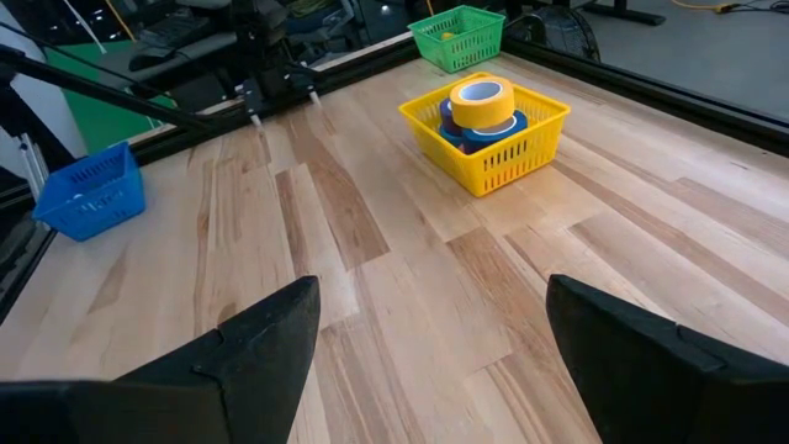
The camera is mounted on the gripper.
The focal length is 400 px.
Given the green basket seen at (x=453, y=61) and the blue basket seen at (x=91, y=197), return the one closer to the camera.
the blue basket
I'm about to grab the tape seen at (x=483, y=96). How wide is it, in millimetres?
roughly 57 millimeters
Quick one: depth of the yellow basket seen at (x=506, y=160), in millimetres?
roughly 359 millimeters
